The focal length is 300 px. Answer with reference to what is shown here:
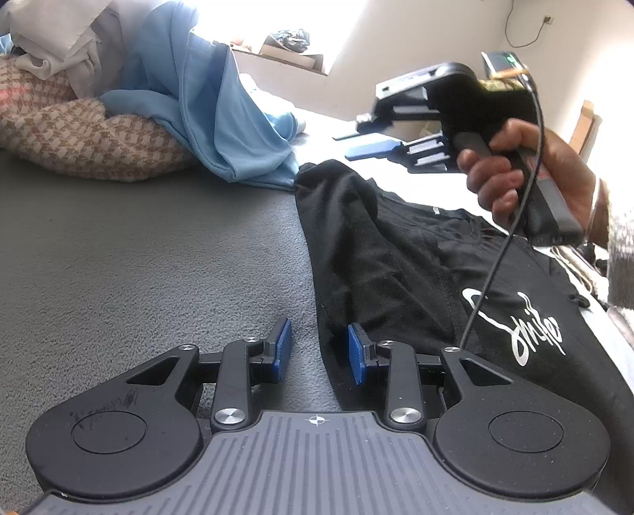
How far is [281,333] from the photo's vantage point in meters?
0.11

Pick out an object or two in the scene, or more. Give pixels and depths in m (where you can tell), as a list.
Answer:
- grey blanket [158,258]: 0.138 m
- black T-shirt [396,258]
- thin cable [495,269]
- light blue garment [222,118]: 0.196 m

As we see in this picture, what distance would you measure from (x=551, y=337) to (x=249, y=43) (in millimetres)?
1522

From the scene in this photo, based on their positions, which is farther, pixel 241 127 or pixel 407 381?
pixel 241 127

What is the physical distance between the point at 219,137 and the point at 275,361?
168mm

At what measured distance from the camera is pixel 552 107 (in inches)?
42.27

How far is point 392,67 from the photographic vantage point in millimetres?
1333

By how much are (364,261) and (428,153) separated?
142 millimetres

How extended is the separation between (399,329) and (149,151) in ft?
0.64

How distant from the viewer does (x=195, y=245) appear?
0.16 m

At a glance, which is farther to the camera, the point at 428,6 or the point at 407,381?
the point at 428,6

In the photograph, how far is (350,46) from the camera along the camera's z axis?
1.22 m

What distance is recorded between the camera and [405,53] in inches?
50.77

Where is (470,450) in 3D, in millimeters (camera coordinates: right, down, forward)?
(29, 39, 41)

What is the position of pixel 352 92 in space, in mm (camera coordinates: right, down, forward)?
(176, -826, 1399)

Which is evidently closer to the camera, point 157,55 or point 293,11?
point 157,55

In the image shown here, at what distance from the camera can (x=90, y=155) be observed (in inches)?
5.65

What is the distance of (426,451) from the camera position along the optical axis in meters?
0.04
